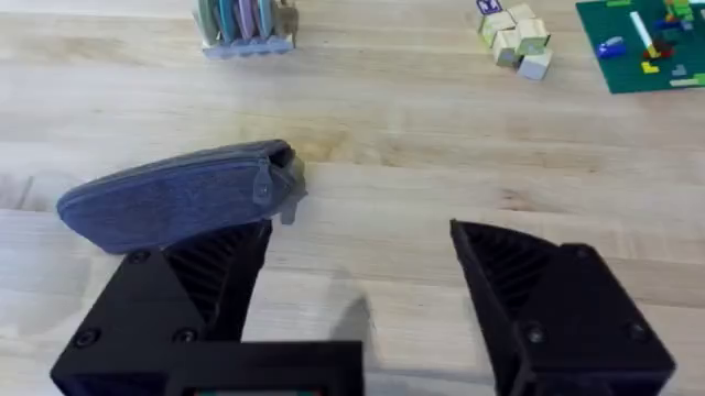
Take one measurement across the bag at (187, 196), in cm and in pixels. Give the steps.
True size ≈ 23.5 cm
Endpoints: (70, 228), (295, 167)
Apparent size = √((295 - 70)² + (228 - 167)²) = 233 px
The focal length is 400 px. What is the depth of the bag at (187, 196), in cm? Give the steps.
Depth = focal length × true size / apparent size = 400 × 23.5 / 233 = 40.3 cm
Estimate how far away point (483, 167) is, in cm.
47.4
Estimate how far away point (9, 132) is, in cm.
52.8
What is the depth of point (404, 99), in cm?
52.1
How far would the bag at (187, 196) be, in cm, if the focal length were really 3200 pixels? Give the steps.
Depth = focal length × true size / apparent size = 3200 × 23.5 / 233 = 322.7 cm
